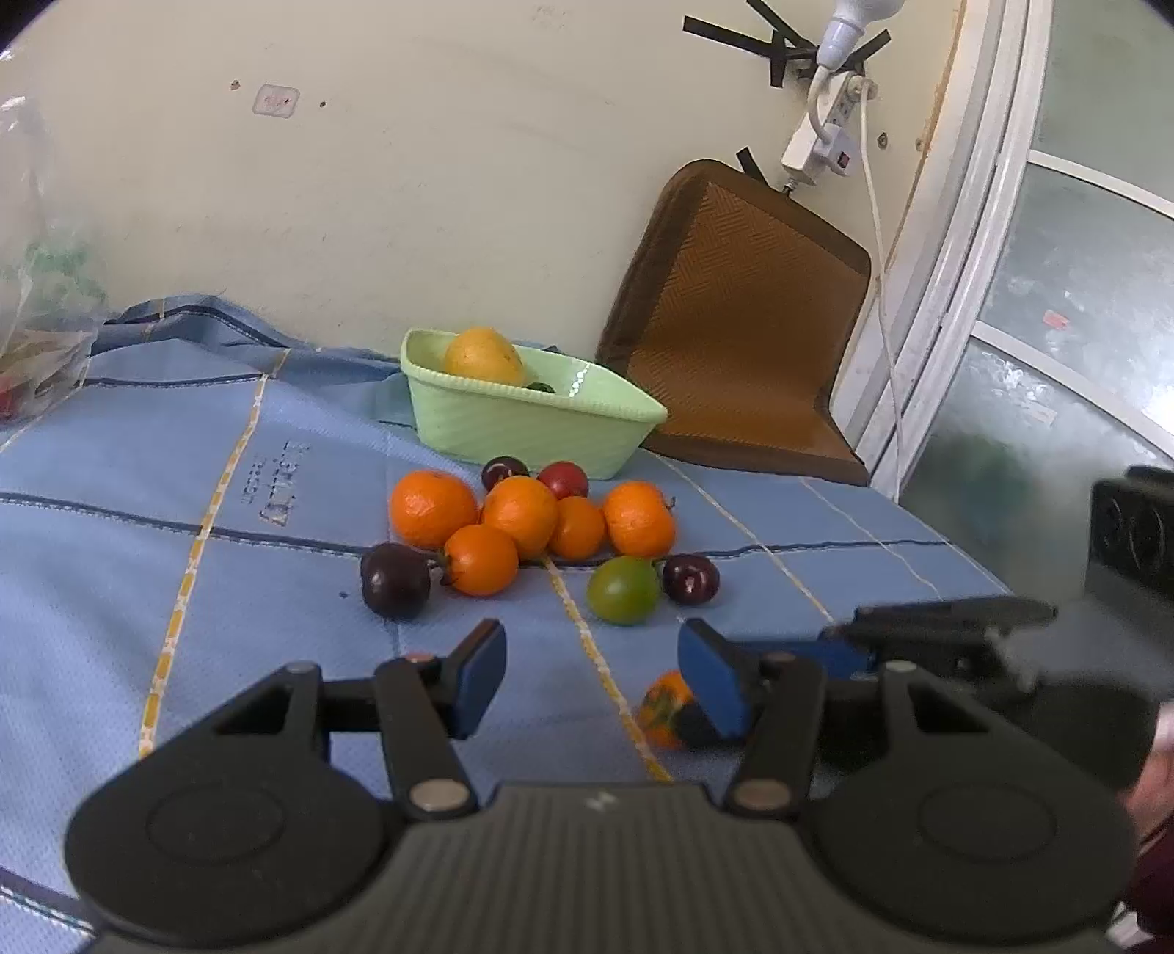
Input: A robot ignoring depth compares the image sizes of the yellow fruit seen at column 478, row 352 and the green fruit seen at column 625, row 588. Would it overestimate or underestimate the true size of the green fruit seen at column 625, row 588 relative to the yellow fruit seen at column 478, row 352?
Output: overestimate
Input: Compared with the right side of the image, does the left side show less or more of the blue cloth seen at column 136, row 481?
Output: more
